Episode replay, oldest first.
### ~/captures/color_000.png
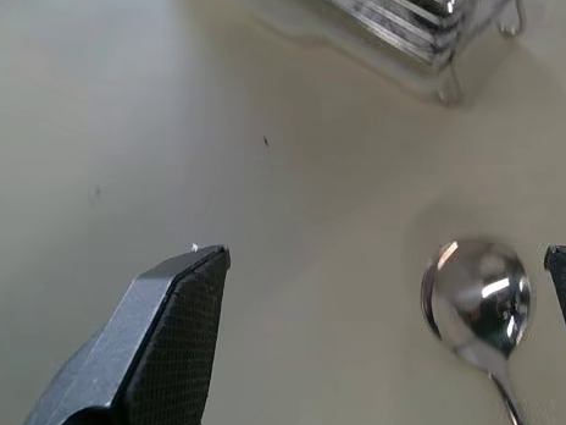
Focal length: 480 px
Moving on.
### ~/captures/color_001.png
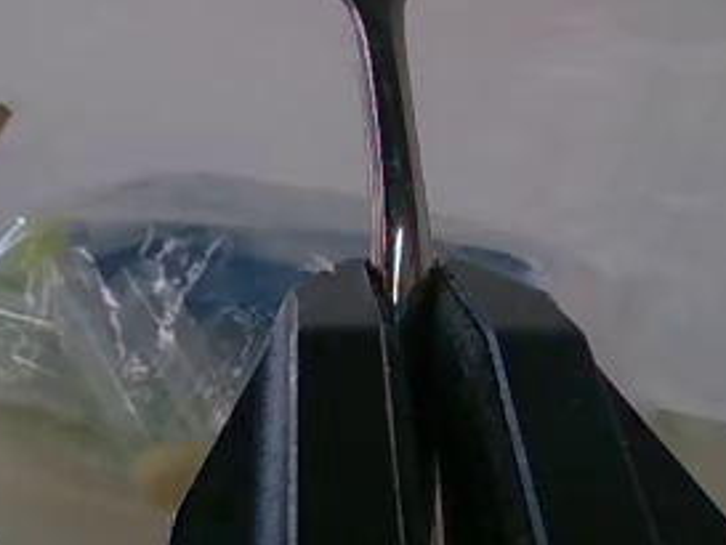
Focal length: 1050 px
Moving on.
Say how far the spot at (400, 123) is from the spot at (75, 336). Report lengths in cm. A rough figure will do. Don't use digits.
Thirty-eight centimetres

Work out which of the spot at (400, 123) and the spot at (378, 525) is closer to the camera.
The spot at (378, 525)

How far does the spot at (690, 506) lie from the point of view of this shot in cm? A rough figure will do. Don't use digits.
Seven centimetres

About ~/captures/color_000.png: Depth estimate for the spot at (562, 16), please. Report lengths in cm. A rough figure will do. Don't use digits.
Twenty-six centimetres

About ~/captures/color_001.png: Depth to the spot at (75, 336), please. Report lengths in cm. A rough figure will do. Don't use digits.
Forty-seven centimetres

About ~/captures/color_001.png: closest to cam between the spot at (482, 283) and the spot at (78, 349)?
The spot at (482, 283)

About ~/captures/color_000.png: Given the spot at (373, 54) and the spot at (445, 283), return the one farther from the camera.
The spot at (373, 54)

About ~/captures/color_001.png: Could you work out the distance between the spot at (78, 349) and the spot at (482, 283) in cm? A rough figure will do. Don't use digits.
Forty-one centimetres

